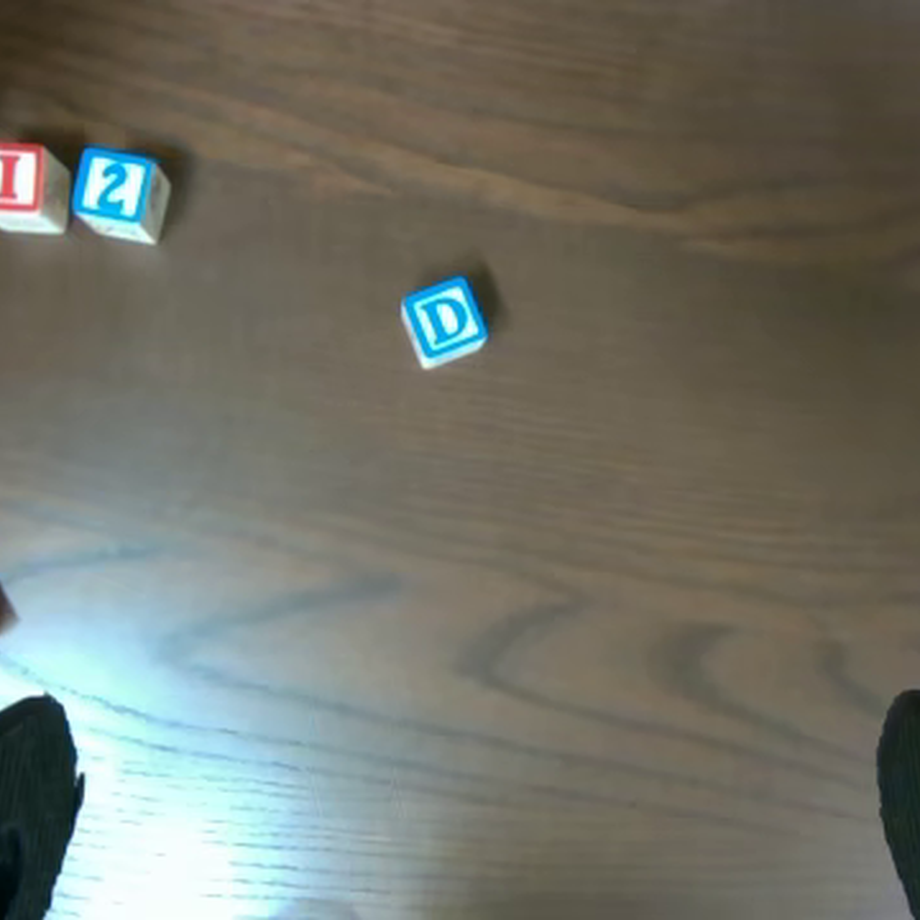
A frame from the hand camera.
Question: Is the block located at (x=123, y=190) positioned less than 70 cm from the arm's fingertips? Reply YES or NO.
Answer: YES

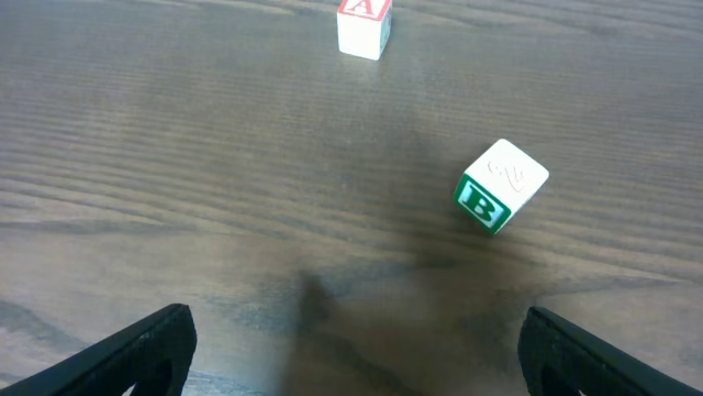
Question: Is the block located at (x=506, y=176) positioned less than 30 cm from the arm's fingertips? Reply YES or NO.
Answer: YES

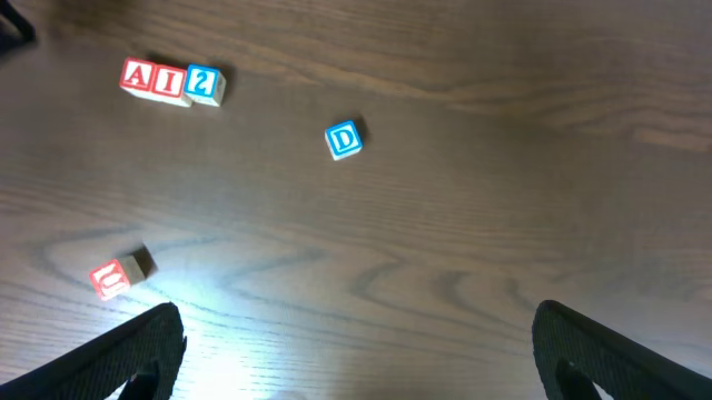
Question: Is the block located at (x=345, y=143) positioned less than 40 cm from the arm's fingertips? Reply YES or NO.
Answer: YES

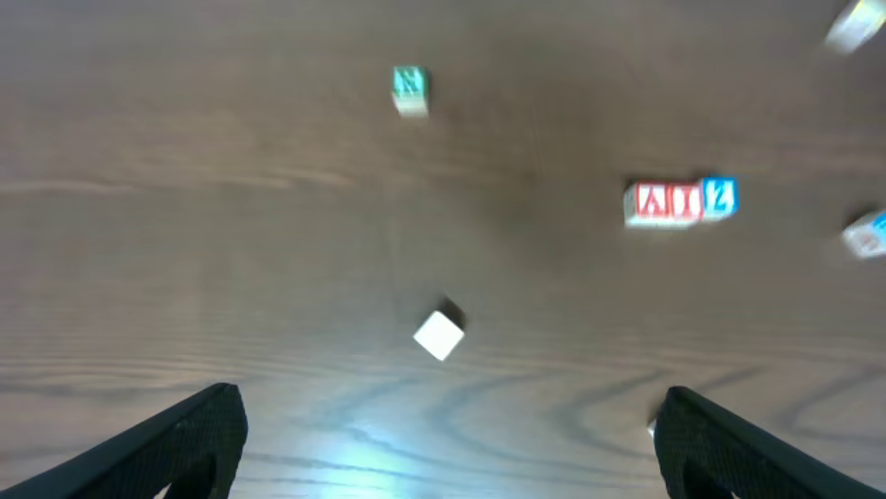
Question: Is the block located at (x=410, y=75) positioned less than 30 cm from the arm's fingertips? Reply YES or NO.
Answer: NO

